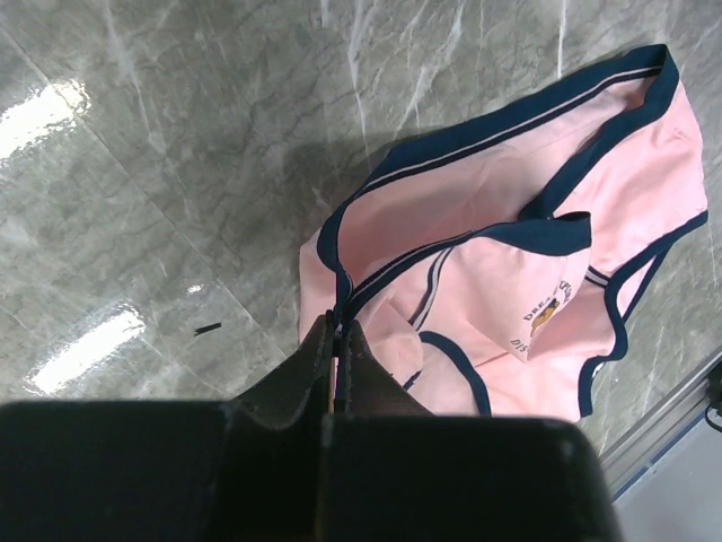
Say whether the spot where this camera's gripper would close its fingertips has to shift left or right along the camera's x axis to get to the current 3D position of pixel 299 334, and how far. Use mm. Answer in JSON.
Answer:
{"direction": "left", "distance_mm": 21}

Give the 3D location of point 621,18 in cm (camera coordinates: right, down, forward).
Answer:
(12.8, -12.4, 21.3)

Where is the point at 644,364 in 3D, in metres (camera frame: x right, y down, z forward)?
(0.225, 0.071, 0.344)

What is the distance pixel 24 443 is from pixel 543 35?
0.232 meters

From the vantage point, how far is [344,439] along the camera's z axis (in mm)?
32

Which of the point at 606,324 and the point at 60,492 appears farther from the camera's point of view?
the point at 606,324

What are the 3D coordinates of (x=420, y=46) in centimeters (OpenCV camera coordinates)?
(2.4, -9.1, 17.6)

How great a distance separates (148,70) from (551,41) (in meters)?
0.172

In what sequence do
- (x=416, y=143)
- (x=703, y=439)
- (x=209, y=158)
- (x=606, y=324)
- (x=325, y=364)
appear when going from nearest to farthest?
(x=325, y=364) < (x=209, y=158) < (x=416, y=143) < (x=606, y=324) < (x=703, y=439)

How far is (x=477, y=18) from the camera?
7.17 inches

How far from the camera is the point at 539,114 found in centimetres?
20.7

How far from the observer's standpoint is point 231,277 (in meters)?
0.178

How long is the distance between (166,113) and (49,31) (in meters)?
0.037

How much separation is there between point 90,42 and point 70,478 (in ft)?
0.479

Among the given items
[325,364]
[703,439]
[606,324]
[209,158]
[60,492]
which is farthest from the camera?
[703,439]

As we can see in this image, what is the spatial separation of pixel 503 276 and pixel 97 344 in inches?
6.41

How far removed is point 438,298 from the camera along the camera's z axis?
20.2cm

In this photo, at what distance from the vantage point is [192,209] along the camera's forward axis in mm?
162

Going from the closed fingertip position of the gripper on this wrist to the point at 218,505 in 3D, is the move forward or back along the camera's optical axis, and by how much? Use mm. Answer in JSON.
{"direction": "back", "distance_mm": 115}

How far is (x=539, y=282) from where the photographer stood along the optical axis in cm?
18.6

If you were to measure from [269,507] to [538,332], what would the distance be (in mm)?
217

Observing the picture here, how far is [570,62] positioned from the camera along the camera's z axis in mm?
210

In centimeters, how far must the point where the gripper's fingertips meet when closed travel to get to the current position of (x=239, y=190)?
6.6

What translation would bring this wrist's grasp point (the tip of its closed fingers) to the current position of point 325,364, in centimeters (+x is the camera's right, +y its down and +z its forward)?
(-0.2, 0.3, -4.9)

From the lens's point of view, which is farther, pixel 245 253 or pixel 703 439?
pixel 703 439

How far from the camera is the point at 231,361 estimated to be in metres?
0.192

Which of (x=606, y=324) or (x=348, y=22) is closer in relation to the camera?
(x=348, y=22)
